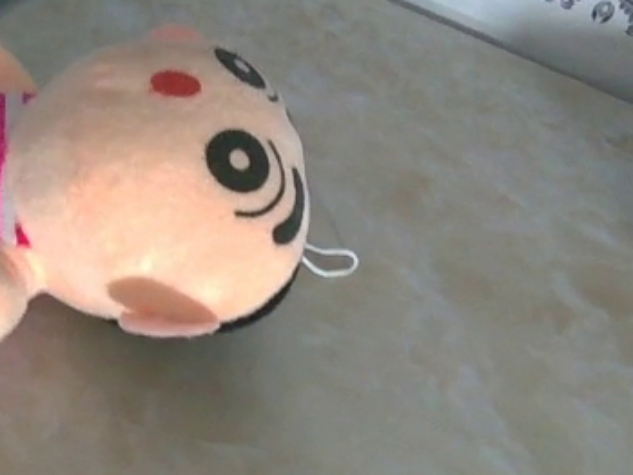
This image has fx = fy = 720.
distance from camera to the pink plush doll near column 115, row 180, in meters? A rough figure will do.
~0.21 meters

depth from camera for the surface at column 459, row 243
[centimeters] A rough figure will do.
~36 centimeters

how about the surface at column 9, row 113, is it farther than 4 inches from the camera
yes

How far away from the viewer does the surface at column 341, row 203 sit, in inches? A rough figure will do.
~14 inches

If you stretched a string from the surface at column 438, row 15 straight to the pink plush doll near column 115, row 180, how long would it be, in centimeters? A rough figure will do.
~38 centimeters

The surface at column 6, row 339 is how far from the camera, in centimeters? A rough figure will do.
~25 centimeters

